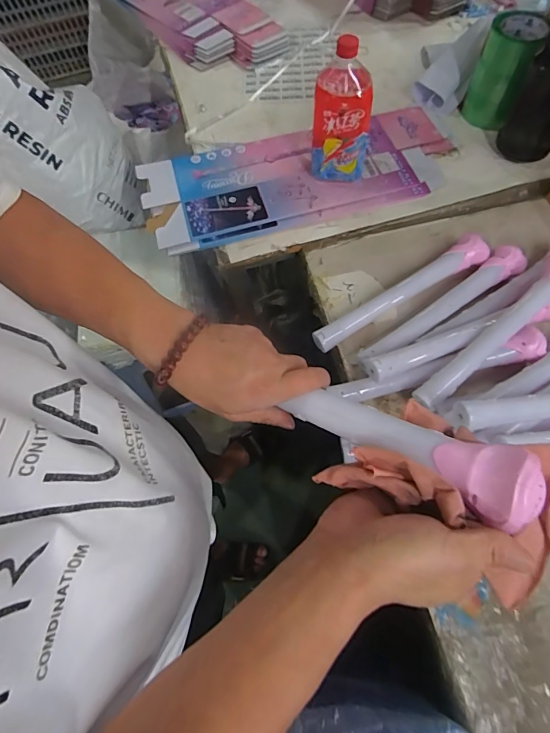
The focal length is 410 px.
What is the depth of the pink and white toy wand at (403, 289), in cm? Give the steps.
Opposite edges: (313, 341), (485, 242)
Physical span: about 30.0 cm
Span in the image = sqrt((485 - 313)^2 + (341 - 242)^2) = 198 px
Distance from the camera = focal length * physical span / span in the image = 410 * 30.0 / 198 = 62.1 cm
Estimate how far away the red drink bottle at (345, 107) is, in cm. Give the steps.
Opposite edges: (347, 33), (338, 182)
Physical span: about 23.5 cm
Span in the image = sqrt((347 - 338)^2 + (182 - 33)^2) = 149 px
Distance from the camera = focal length * physical span / span in the image = 410 * 23.5 / 149 = 64.7 cm
